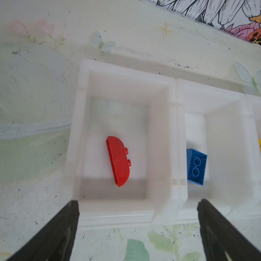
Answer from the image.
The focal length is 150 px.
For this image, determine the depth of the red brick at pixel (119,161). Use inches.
7.7 in
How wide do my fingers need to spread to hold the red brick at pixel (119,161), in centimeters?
2.2 cm
